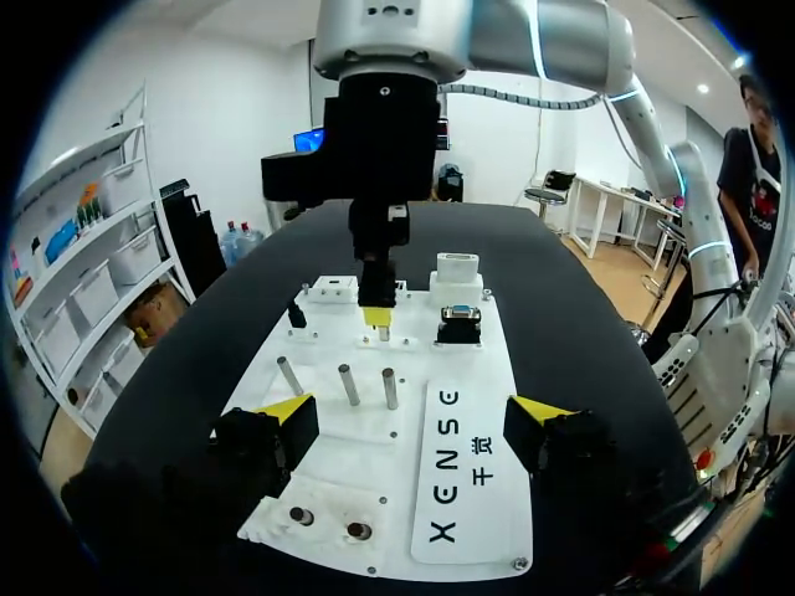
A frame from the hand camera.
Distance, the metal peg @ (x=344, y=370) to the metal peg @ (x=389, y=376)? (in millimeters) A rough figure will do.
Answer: 33
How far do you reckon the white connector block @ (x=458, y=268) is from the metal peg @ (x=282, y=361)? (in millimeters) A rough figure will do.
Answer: 196
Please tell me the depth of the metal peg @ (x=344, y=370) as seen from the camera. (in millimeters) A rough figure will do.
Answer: 176
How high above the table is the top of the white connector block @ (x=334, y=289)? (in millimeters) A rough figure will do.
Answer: 27
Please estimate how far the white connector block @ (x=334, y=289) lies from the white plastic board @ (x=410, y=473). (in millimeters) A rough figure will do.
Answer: 220
